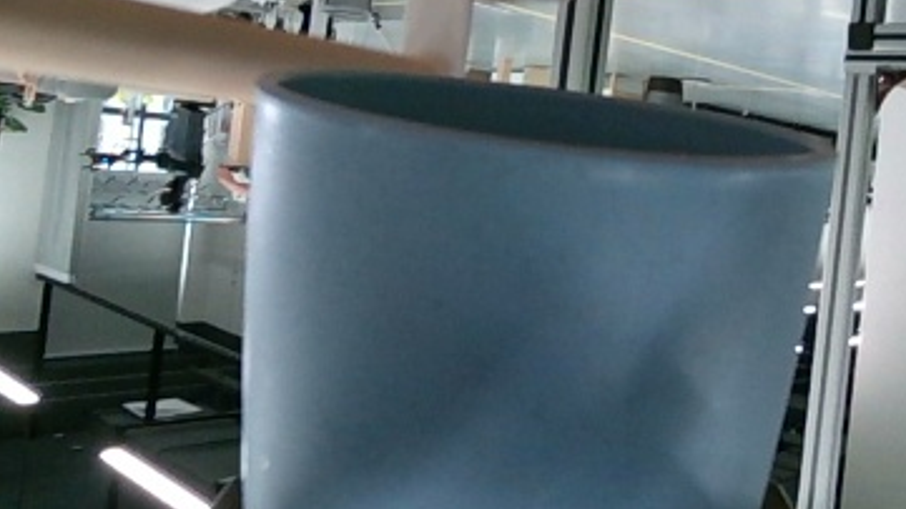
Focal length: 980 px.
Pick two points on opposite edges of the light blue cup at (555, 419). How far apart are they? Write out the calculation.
True size ≈ 6.4 cm
Edge pixels: (243, 396), (777, 436)
Apparent size = sqrt((777 - 243)^2 + (436 - 396)^2) = 535 px
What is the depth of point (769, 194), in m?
0.100
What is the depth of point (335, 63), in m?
0.174
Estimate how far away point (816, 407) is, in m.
1.368
